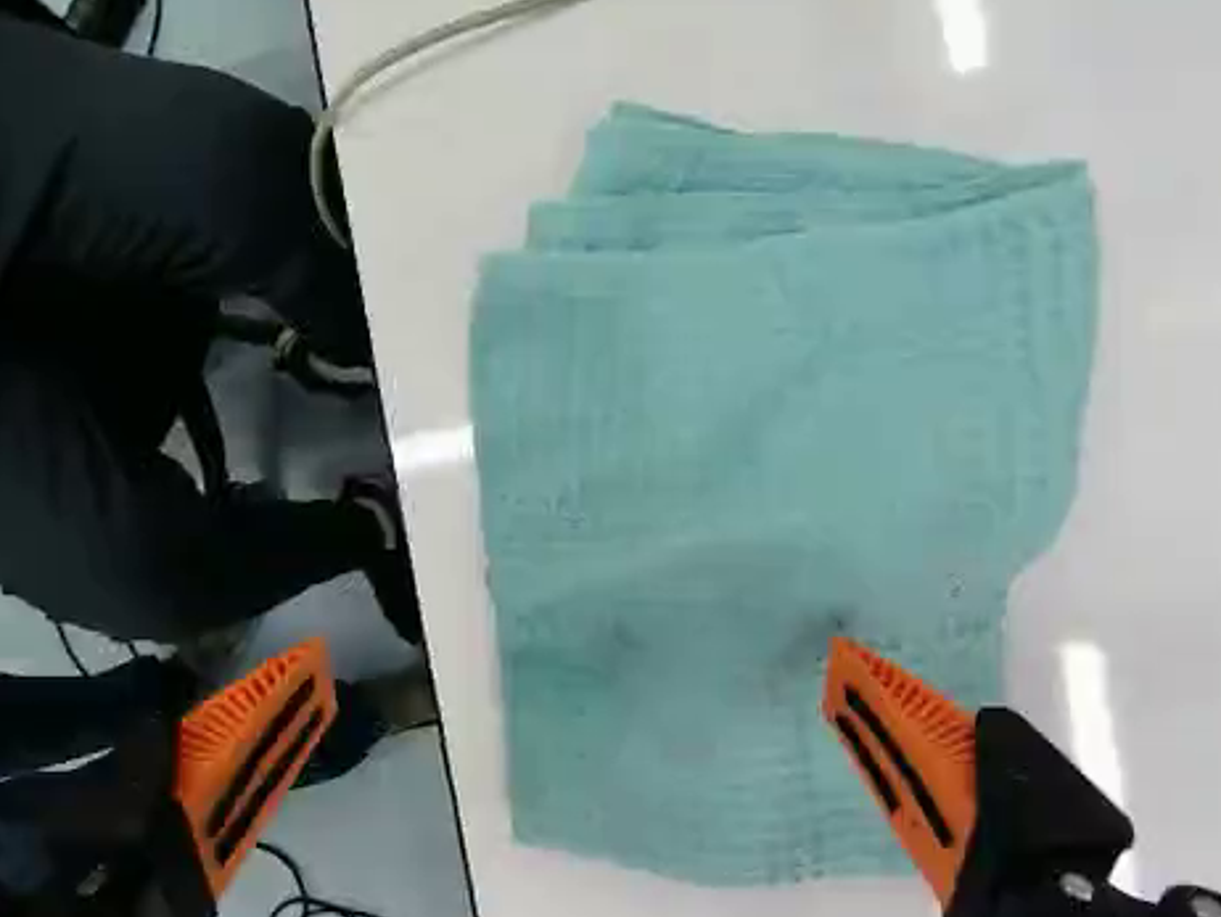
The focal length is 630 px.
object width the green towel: 18.0 centimeters
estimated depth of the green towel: 19.8 centimeters
